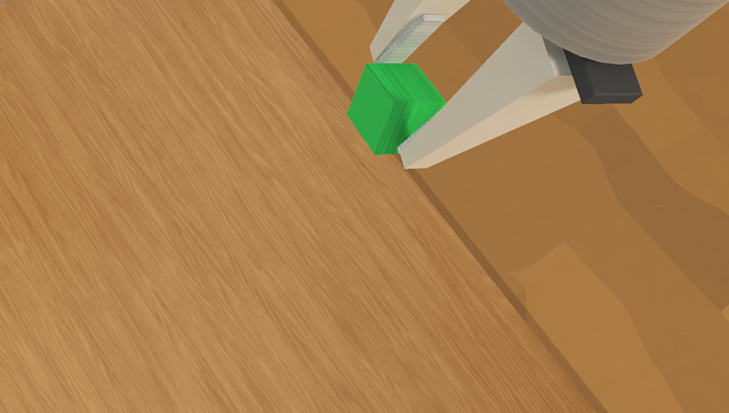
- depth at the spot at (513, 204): 72.4cm.
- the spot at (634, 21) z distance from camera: 32.6cm.
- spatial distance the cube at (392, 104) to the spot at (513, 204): 31.3cm.
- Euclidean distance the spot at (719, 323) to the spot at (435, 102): 31.5cm.
